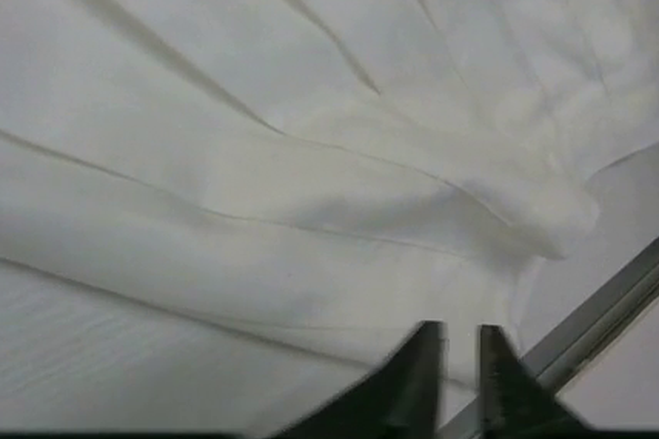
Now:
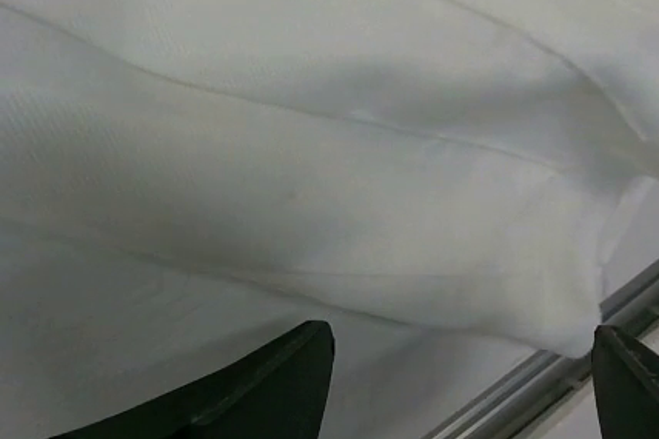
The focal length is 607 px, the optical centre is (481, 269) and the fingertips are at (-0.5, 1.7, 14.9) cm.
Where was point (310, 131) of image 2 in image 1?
[298, 238]
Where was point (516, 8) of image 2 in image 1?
[416, 157]
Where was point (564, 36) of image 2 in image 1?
[443, 168]
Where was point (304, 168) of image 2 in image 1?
[296, 260]
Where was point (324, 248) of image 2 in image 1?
[312, 312]
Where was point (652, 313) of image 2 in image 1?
[570, 370]
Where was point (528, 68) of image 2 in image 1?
[425, 189]
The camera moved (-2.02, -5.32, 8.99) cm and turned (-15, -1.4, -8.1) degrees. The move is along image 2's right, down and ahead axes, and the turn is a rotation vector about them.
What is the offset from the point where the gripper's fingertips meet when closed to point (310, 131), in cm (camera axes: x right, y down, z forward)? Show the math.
In image 1: (298, 238)
Lens distortion: small
With the camera's turn undone = (298, 238) rotated by (15, 1.4, 8.1) degrees = (323, 48)
Parallax in y = 48 - 131 = -83 px
Pixels from centre = 48 - 269 = -221 px
Depth = (focal length * move down - pixels from centre * move ahead) / parallax = (607 * (-5.32) - (-221) * 8.99) / (-83) = (-3229.24 - (-1986.79)) / (-83) = -1242.45 / (-83) = 15.0 cm
Right of the camera = (x - centre x) * depth / focal length = (310 - 481) * 15.0 / 607 = -4.2 cm
Down from the camera = (y - centre y) * depth / focal length = (131 - 269) * 15.0 / 607 = -3.4 cm
From the fingertips = (right, down, depth) - fingertips = (-4.2, -3.4, 15.0) - (-0.5, 1.7, 14.9) = (-3.7, -5.1, 0.1) cm
Is that point where the fingertips would close? no
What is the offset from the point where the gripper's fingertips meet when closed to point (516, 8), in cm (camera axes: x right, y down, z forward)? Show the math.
In image 1: (416, 157)
Lens distortion: small
With the camera's turn undone = (416, 157) rotated by (15, 1.4, 8.1) degrees = (456, -27)
Parallax in x = 456 - 516 = -60 px
Pixels from centre = 456 - 481 = -25 px
Depth = (focal length * move right - pixels from centre * move ahead) / parallax = (607 * (-2.02) - (-25) * 8.99) / (-60) = (-1226.14 - (-224.75)) / (-60) = -1001.39 / (-60) = 16.7 cm
Right of the camera = (x - centre x) * depth / focal length = (516 - 481) * 16.7 / 607 = 1.0 cm
Down from the camera = (y - centre y) * depth / focal length = (8 - 269) * 16.7 / 607 = -7.2 cm
From the fingertips = (right, down, depth) - fingertips = (1.0, -7.2, 16.7) - (-0.5, 1.7, 14.9) = (1.5, -8.9, 1.8) cm
Is that point where the fingertips would close? no
